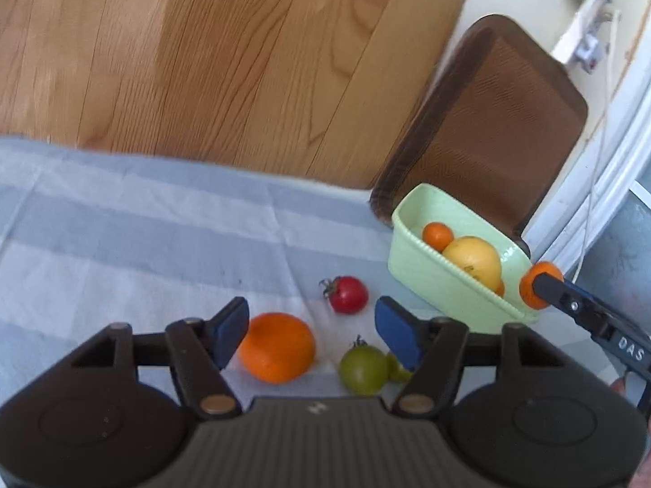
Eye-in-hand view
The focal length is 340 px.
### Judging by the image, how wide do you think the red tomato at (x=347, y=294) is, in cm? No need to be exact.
around 3cm

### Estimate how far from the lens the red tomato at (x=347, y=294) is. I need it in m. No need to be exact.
around 0.23m

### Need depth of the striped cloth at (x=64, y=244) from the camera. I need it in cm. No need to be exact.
around 17cm

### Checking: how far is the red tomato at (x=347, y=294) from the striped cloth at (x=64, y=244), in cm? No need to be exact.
around 20cm

